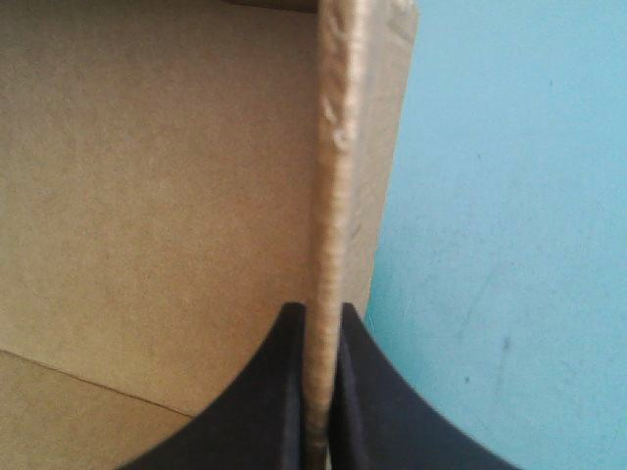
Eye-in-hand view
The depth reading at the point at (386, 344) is 36 centimeters.
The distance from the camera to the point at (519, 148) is 39 centimeters.
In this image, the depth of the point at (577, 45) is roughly 40 centimeters.
